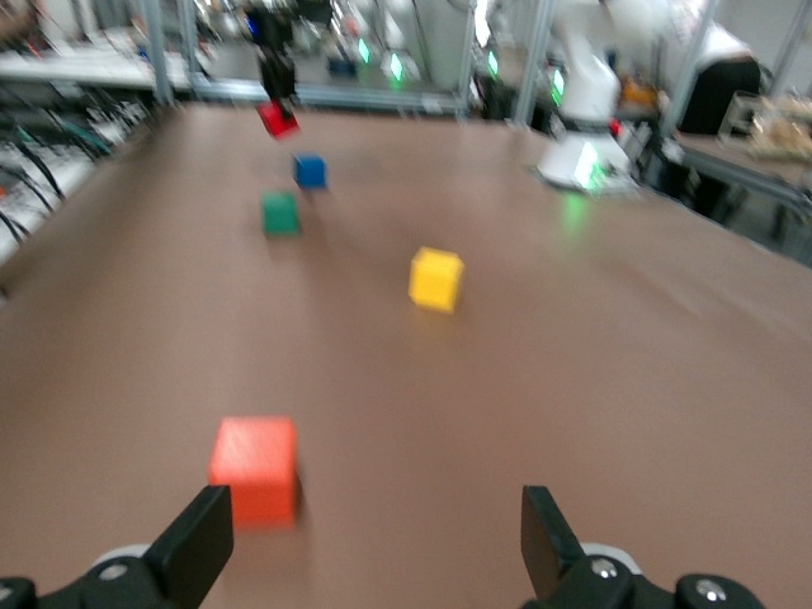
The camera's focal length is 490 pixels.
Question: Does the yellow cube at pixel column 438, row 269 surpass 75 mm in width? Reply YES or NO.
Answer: NO.

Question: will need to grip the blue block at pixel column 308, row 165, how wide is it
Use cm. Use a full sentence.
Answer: The blue block at pixel column 308, row 165 has a width of 6.1 cm.

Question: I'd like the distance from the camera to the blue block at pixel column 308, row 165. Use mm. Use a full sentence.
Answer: The camera sees the blue block at pixel column 308, row 165 at a depth of 938 mm.

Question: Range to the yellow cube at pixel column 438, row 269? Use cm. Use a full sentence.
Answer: The distance between the lens and the yellow cube at pixel column 438, row 269 is 58.6 cm.

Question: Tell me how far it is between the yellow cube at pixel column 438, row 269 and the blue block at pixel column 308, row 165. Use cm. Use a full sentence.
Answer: The Euclidean distance from the yellow cube at pixel column 438, row 269 to the blue block at pixel column 308, row 165 measures 47.7 cm.

